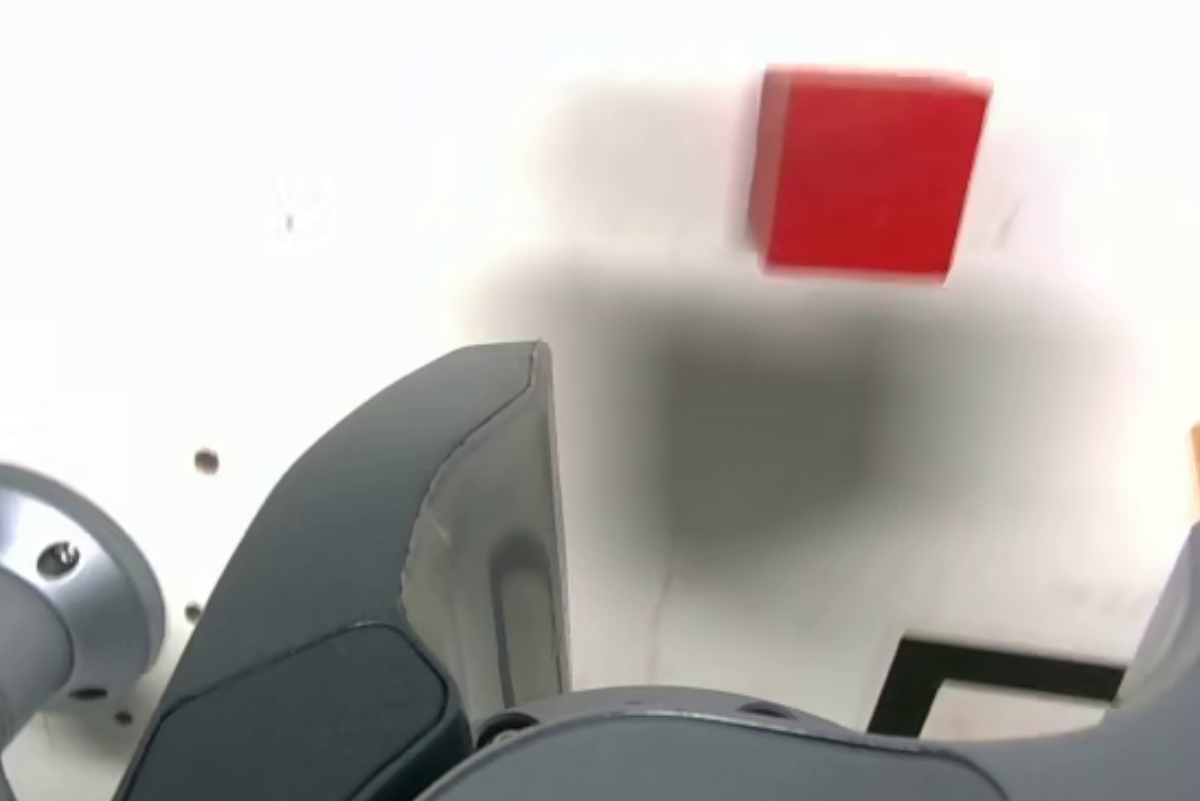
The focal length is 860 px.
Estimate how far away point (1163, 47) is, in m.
0.193
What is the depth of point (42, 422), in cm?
27.8
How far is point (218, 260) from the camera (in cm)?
24.5
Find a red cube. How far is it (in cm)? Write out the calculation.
Position in the image: (865, 154)
Endpoints: (862, 273), (873, 74)
Apparent size = sqrt((873 - 862)^2 + (273 - 74)^2) = 199 px
True size ≈ 4.0 cm
Depth = focal length * true size / apparent size = 860 * 4.0 / 199 = 17.3 cm
